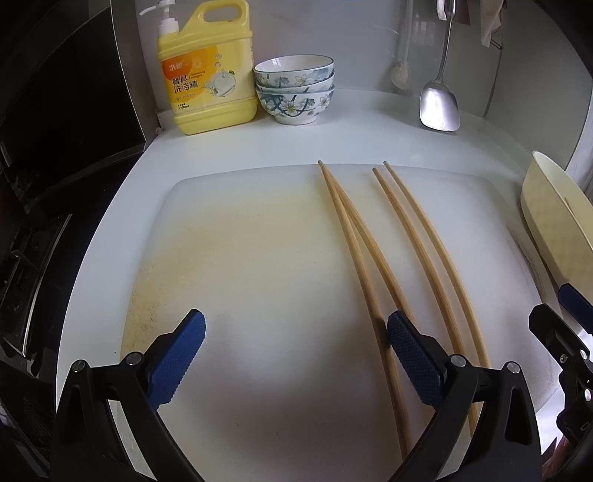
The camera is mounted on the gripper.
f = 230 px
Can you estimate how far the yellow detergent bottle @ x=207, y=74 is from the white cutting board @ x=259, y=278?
29.1 centimeters

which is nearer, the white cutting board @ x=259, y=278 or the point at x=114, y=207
the white cutting board @ x=259, y=278

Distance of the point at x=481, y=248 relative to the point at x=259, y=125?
32.7 centimeters

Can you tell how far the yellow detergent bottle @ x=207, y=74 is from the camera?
22.9 centimeters

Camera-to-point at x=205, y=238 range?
16.1 centimeters

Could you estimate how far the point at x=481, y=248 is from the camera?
15.0 centimeters

